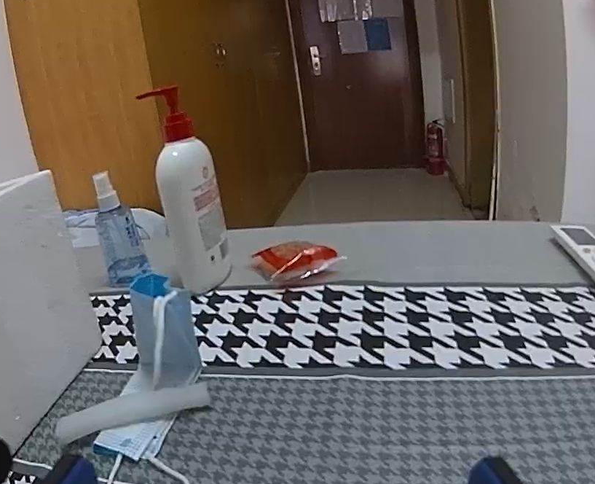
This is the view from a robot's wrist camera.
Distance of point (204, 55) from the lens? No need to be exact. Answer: Its depth is about 72 inches.
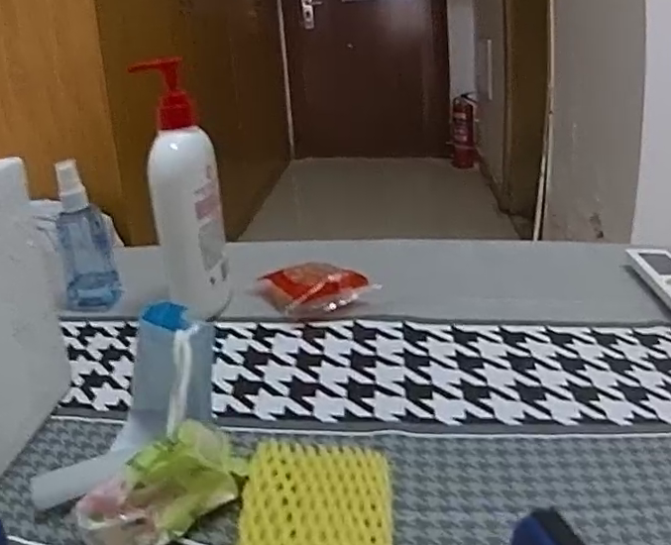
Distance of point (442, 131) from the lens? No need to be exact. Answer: Its depth is about 154 inches.
